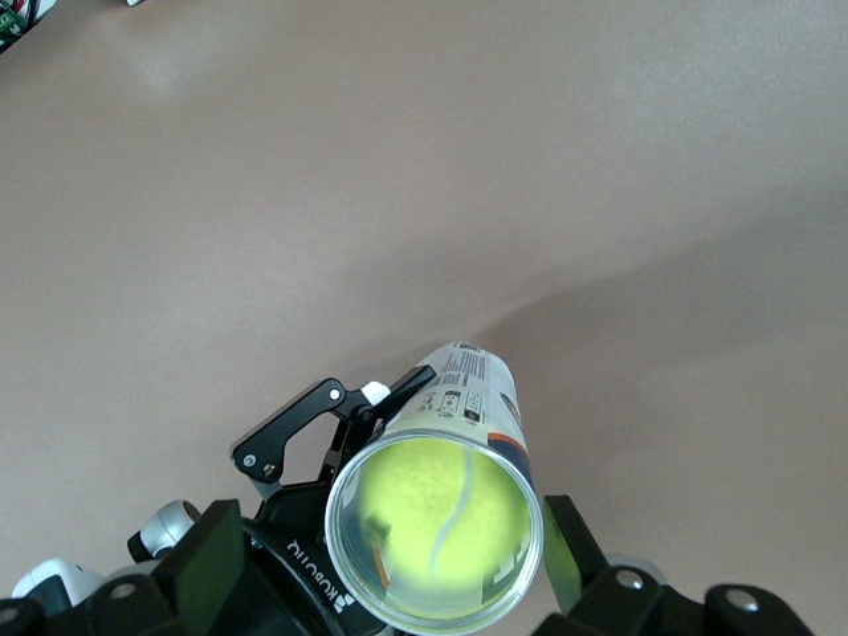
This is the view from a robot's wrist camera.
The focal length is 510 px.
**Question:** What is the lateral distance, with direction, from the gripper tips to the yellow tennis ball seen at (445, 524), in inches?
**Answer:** right: 0.7 in

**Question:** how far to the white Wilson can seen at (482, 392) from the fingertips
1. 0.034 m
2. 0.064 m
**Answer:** 2

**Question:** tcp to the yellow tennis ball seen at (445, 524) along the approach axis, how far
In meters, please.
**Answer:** 0.011 m

